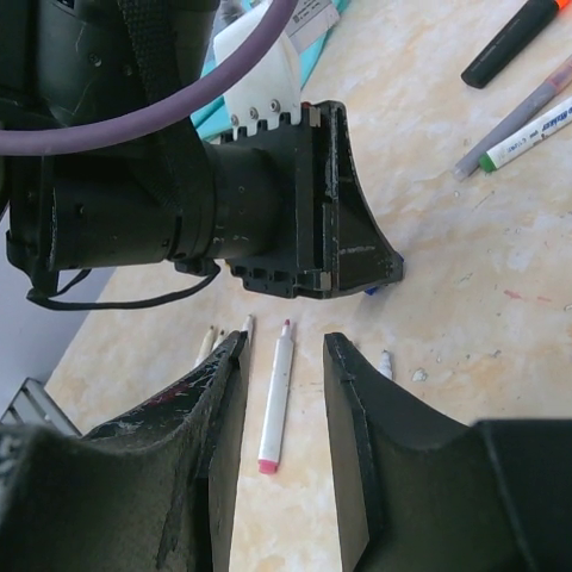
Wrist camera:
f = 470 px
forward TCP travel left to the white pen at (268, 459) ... 1.1 inches
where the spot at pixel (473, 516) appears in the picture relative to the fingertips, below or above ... Below
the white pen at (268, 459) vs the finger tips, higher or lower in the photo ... Lower
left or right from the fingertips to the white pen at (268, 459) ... Left
